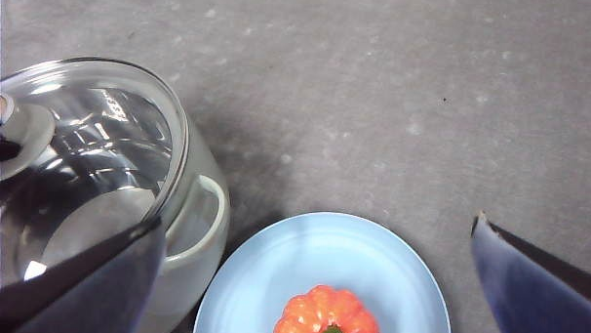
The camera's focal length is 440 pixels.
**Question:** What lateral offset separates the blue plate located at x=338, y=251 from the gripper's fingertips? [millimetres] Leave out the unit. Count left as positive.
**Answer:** -18

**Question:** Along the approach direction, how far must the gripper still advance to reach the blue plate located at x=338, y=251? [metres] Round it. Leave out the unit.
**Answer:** 0.22

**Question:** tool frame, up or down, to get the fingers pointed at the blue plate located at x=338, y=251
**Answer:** down

